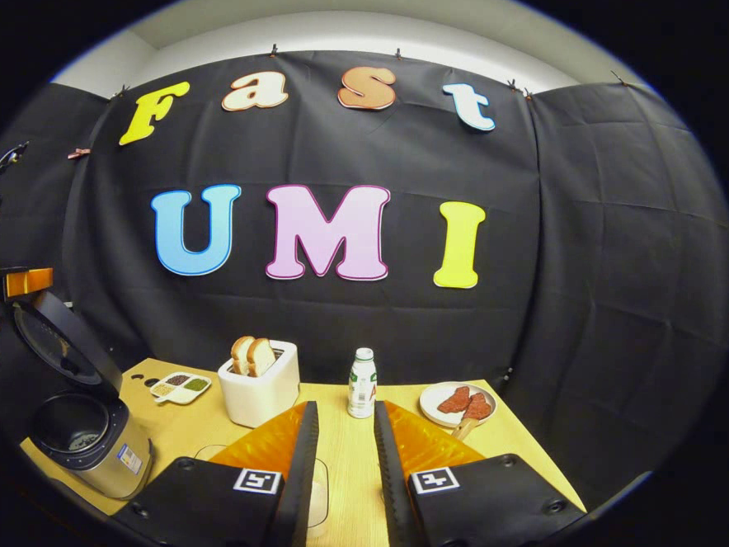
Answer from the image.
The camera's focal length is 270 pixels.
**Question:** Give the depth of point x=331, y=394 relative to the camera. Use inches. A rough figure will do. Say it as you would aloud.
**Answer:** Twenty-six inches.

**Question:** Give the depth of the table at pixel x=345, y=469 relative to the camera. Use inches. A rough figure will do. Say it as you would aloud.
**Answer:** Fourteen inches.

**Question:** Give the depth of point x=568, y=275 relative to the camera. Use inches. A rough figure will do. Say it as you would aloud.
**Answer:** Twenty-eight inches.

**Question:** Give the depth of point x=181, y=160 relative to the camera. Use inches. A rough figure will do. Say it as you would aloud.
**Answer:** Twenty-five inches.

**Question:** Give the depth of point x=349, y=180 relative to the camera. Use inches. A rough figure will do. Say it as you would aloud.
**Answer:** Twenty-nine inches.

**Question:** Give the depth of point x=212, y=323 relative to the camera. Use inches. A rough figure will do. Say it as you would aloud.
**Answer:** Twenty-eight inches.

**Question:** How far back from the lens is point x=447, y=129? Use inches. A rough figure will do. Say it as you would aloud.
**Answer:** Thirty inches.

